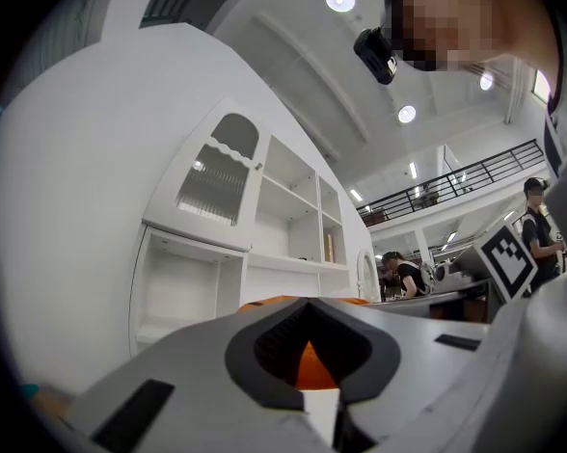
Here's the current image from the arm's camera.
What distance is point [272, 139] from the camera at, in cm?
I'd say 71.9 centimetres.
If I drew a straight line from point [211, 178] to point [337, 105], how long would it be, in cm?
roughly 376.2 centimetres
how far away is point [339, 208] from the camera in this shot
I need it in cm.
The depth is 96.4 centimetres.
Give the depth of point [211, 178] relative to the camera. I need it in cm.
I'd say 41.0 centimetres.
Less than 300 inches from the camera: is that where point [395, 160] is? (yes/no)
Yes.
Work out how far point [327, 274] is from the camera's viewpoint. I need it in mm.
Depth: 918 millimetres.
